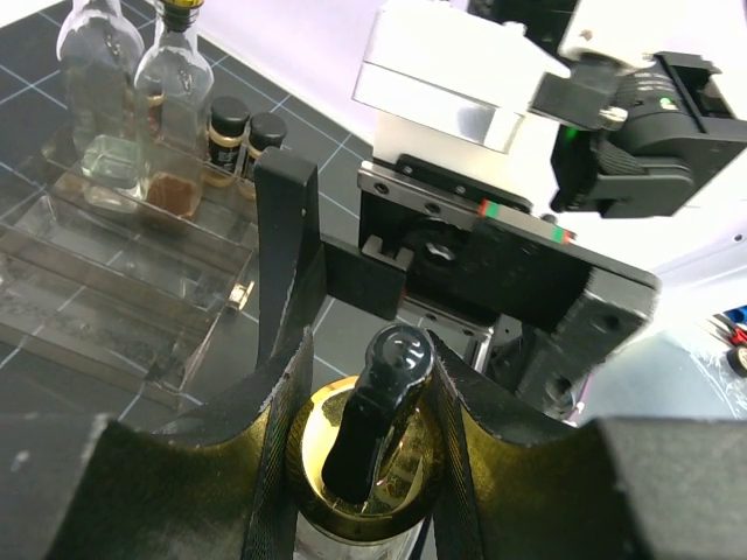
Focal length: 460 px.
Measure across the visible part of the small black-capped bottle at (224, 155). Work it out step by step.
Actual span: about 10.6 cm
Edge pixels: (221, 187), (232, 98)
Apparent span = sqrt((232 - 221)^2 + (187 - 98)^2) = 90 px
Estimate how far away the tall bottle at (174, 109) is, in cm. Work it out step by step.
Actual span: about 5.8 cm
Edge pixels: (137, 109), (209, 109)
Apparent span = 209 - 137 = 72 px
Depth = focal length * actual span / apparent span = 460 * 5.8 / 72 = 37.1 cm
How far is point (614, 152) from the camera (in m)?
0.20
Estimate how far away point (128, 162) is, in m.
0.45
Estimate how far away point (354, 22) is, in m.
0.65
